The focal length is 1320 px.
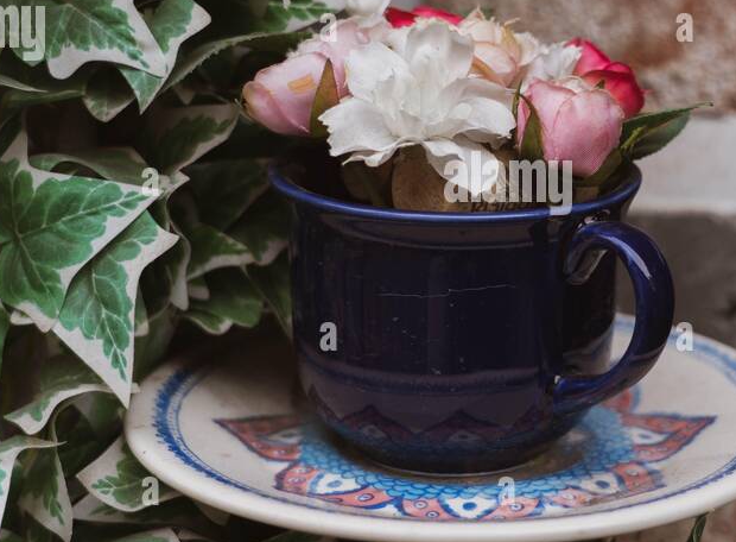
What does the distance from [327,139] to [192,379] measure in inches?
5.0

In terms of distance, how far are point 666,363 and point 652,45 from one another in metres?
0.14

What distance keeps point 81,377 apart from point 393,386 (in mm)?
110

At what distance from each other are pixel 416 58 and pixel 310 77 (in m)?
0.04

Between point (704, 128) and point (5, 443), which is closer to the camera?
point (5, 443)

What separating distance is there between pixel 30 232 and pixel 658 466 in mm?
229

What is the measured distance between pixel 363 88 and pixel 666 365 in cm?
20

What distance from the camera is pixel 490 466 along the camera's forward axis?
46 centimetres

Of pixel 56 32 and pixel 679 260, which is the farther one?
pixel 679 260

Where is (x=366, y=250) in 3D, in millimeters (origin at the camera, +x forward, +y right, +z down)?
(435, 0, -7)

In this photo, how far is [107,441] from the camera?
0.49m

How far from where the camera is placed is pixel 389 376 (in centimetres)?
44

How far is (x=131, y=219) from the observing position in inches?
17.7

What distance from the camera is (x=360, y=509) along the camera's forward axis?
42 cm

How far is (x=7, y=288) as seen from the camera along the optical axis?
0.46m

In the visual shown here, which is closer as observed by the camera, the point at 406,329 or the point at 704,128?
the point at 406,329

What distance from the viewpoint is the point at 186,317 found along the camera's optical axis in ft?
1.65

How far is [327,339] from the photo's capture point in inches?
17.8

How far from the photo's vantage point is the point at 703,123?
56 cm

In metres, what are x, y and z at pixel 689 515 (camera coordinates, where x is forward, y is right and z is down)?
(0.39, 0.10, 0.07)

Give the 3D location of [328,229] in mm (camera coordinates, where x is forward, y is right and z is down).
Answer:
(444, -13, -14)
